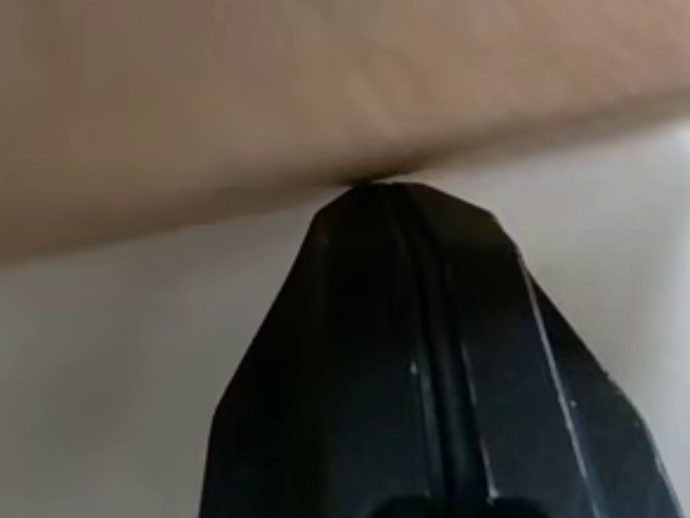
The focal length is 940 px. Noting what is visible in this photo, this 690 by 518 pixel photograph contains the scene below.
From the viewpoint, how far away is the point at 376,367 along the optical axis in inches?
2.61

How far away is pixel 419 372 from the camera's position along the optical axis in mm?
67

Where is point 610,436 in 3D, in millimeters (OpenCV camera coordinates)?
(18, 12, 64)

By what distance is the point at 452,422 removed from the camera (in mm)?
65

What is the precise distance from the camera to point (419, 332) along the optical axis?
68mm

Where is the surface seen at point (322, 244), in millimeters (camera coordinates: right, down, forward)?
(-2, -1, 71)

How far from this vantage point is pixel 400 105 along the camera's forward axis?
0.199 feet

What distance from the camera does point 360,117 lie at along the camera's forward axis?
0.060m

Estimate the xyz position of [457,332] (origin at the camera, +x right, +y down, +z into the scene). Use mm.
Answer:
(8, 5, 69)

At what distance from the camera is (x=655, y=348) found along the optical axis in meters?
0.115

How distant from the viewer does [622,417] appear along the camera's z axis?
2.57 inches

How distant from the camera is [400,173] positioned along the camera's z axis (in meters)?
0.063
